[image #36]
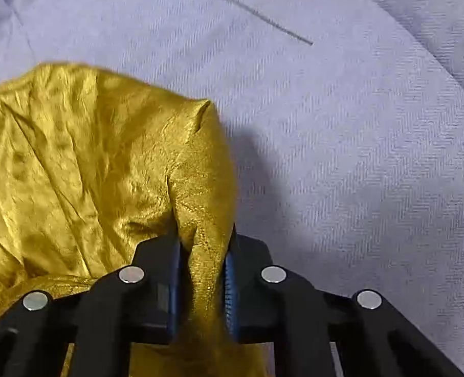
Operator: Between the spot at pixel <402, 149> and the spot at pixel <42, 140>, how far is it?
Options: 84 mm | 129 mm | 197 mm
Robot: 197 mm
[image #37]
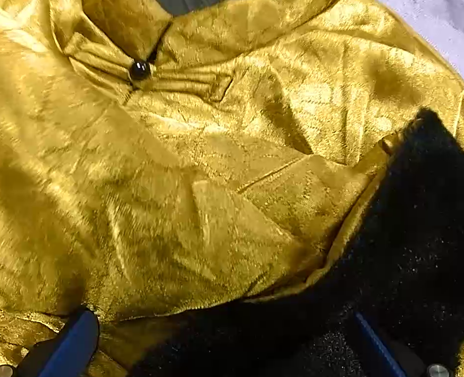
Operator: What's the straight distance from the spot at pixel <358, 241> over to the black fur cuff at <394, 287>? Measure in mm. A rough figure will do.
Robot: 25 mm
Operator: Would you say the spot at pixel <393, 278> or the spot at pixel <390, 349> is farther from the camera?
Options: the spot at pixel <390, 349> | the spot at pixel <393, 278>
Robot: the spot at pixel <393, 278>
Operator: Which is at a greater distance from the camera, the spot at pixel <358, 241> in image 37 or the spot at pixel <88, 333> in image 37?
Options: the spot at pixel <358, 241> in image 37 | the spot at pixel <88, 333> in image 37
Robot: the spot at pixel <358, 241> in image 37
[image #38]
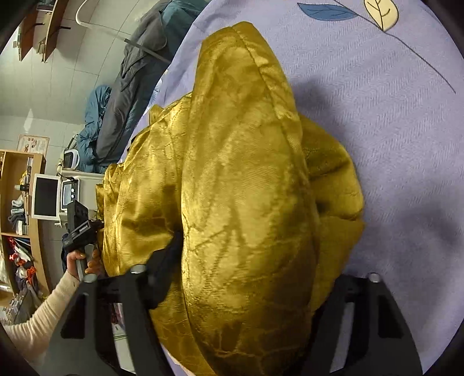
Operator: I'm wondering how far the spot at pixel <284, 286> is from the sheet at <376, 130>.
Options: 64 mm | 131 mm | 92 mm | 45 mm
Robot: 92 mm
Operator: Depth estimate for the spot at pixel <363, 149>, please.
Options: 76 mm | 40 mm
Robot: 76 mm
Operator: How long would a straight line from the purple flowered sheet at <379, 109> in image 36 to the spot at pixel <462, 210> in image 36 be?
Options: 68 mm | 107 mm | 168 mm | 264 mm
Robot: 68 mm
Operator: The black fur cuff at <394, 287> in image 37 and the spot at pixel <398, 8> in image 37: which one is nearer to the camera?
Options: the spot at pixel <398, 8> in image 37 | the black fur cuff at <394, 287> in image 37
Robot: the black fur cuff at <394, 287> in image 37
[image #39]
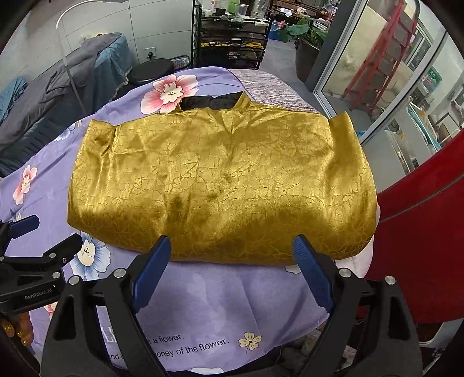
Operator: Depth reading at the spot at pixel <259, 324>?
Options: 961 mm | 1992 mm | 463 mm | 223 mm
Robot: 223 mm
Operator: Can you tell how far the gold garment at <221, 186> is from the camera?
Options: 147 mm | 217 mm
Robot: 217 mm
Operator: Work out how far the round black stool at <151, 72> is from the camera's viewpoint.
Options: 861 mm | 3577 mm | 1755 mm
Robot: 861 mm
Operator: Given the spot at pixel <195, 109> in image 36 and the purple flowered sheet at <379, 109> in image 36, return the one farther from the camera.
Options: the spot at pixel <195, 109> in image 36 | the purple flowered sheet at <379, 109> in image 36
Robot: the purple flowered sheet at <379, 109> in image 36
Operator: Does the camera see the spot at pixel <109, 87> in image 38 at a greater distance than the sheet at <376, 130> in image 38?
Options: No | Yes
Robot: Yes
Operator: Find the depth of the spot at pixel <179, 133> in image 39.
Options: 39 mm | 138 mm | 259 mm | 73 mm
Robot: 259 mm
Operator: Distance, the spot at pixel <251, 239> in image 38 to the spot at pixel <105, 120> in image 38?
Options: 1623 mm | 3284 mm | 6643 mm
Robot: 1623 mm
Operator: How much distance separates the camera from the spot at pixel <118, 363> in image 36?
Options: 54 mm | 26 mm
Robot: 54 mm
